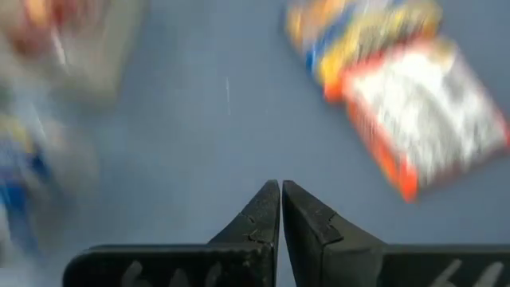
[request] Find the gripper displacement, left-right and up-down in the camera view, that aligns it with the orange Maruchan ramen packet seen at x=425, y=116.
[reply] 136 millimeters right and 3 millimeters up
[request] What's the offset between my fingertips and the blue-yellow packet seen at x=340, y=30, per axis of my own frame?
[reply] 76 millimeters right, 77 millimeters up and 196 millimeters forward
[request] please estimate depth for the orange Maruchan ramen packet seen at x=425, y=116
[reply] about 223 millimeters
